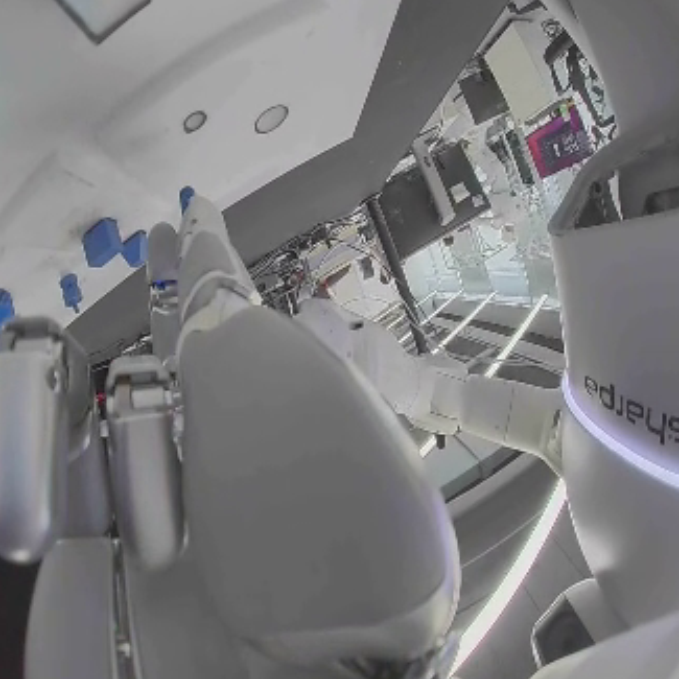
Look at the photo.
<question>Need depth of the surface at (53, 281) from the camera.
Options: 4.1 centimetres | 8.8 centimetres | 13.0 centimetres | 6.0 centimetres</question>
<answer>13.0 centimetres</answer>
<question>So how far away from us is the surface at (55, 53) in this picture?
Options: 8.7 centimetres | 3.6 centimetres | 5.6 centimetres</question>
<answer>3.6 centimetres</answer>
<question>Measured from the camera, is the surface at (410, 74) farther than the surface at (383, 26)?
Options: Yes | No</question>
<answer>Yes</answer>
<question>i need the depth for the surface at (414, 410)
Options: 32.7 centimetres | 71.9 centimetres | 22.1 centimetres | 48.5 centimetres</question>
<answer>48.5 centimetres</answer>
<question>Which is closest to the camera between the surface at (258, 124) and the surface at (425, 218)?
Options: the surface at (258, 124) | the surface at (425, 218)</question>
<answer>the surface at (258, 124)</answer>
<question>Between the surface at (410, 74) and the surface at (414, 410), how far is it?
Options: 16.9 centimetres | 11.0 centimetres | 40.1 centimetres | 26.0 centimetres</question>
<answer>40.1 centimetres</answer>
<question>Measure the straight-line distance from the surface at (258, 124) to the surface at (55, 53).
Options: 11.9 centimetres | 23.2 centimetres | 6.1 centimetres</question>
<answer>11.9 centimetres</answer>
